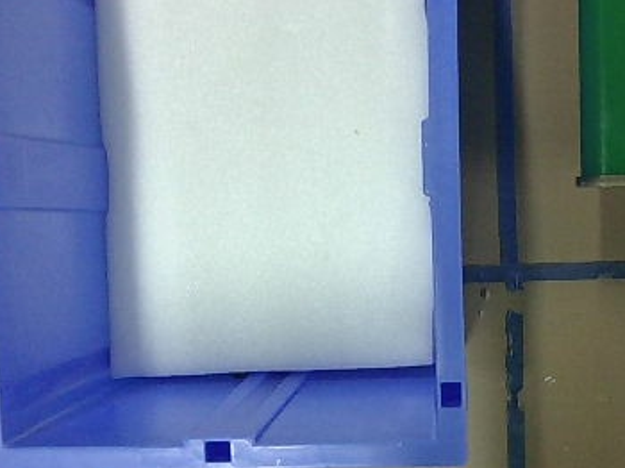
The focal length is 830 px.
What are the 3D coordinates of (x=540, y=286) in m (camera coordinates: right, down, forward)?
(0.126, 0.029, 0.447)

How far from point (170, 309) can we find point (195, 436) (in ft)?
0.376

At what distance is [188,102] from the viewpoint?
17.49 inches

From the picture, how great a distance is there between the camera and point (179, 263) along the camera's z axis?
0.446m

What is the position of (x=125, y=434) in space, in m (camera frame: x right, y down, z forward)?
(-0.080, 0.087, 0.365)

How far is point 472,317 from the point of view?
0.454 meters

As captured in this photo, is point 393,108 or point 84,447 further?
point 393,108

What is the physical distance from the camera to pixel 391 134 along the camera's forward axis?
42.7 centimetres

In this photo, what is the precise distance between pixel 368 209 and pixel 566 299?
4.82 inches

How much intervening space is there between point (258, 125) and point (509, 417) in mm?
211

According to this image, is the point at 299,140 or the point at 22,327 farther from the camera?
the point at 299,140

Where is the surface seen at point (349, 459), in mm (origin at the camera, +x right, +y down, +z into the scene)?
(15, 92, 332)

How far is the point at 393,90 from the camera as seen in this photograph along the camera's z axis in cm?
42.6

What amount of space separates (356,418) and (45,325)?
14.7cm

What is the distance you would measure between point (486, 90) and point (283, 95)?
111 millimetres

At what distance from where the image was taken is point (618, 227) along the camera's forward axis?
438 mm

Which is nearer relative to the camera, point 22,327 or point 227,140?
point 22,327

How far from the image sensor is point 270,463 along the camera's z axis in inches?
13.16

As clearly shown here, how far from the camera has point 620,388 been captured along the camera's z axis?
17.35 inches

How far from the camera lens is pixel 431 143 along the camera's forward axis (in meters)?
0.320

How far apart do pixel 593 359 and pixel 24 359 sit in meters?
0.288
